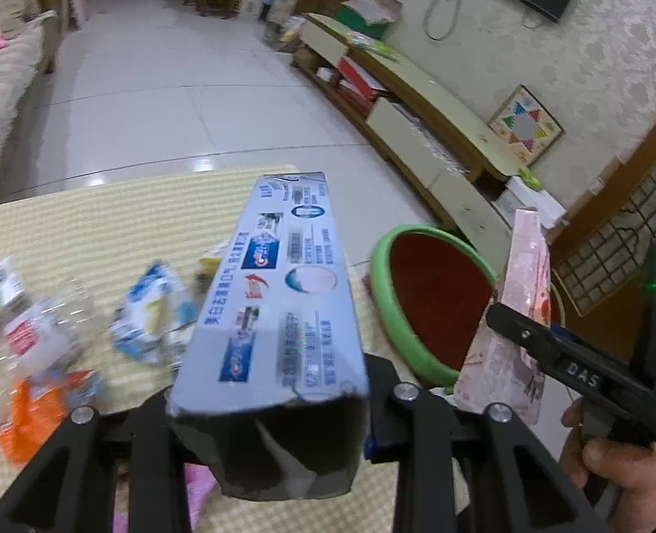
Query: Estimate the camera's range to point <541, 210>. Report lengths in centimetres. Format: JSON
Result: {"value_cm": 102.3}
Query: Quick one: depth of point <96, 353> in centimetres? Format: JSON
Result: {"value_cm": 23.2}
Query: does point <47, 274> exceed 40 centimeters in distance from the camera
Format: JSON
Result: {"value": false}
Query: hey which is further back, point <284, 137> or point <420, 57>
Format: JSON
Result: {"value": "point <420, 57>"}
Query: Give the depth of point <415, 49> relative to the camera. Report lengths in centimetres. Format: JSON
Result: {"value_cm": 152.1}
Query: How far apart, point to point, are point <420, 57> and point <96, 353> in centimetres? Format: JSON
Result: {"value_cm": 196.8}
